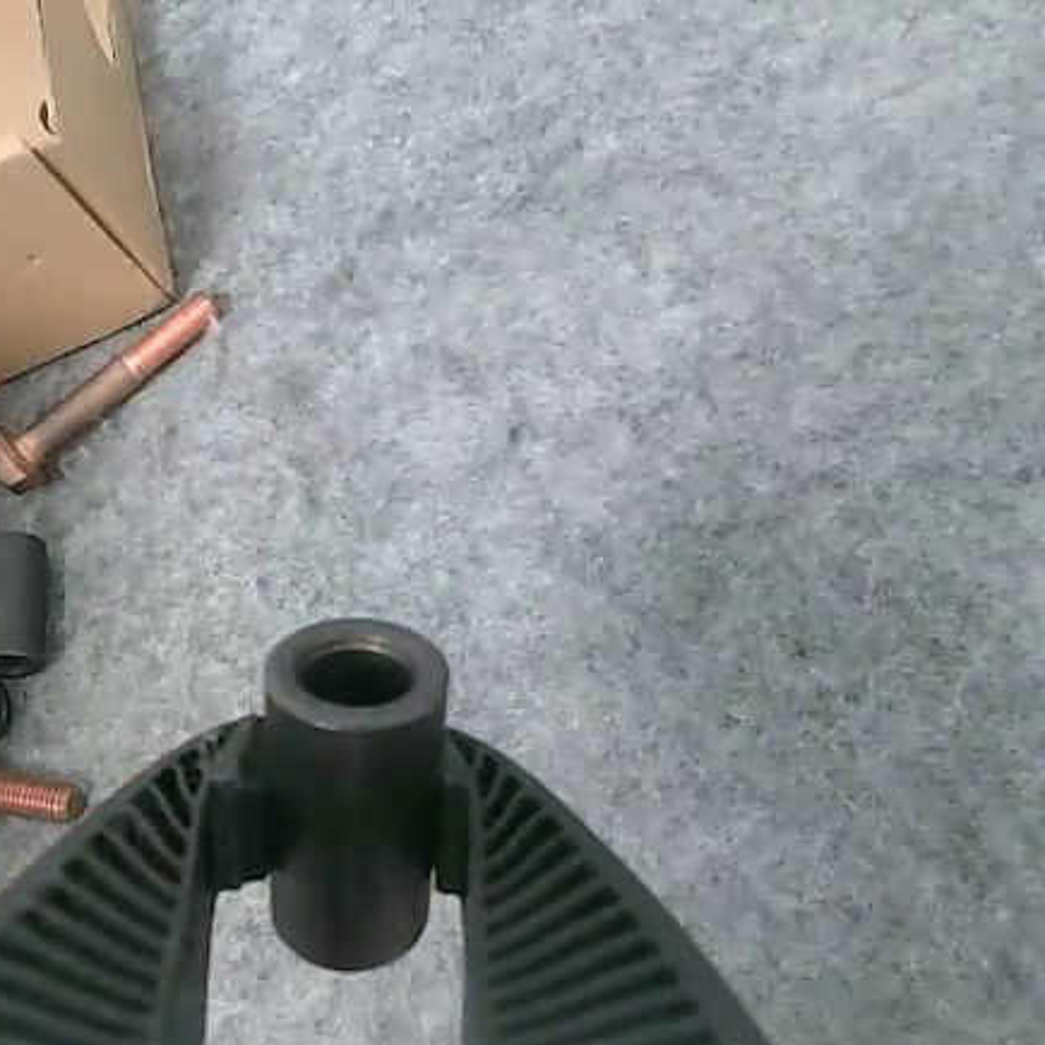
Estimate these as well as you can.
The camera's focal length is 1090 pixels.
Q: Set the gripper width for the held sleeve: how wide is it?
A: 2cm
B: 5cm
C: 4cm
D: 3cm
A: A: 2cm
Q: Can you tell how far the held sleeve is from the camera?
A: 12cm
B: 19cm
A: A: 12cm
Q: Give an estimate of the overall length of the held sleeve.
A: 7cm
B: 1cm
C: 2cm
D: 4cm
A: D: 4cm
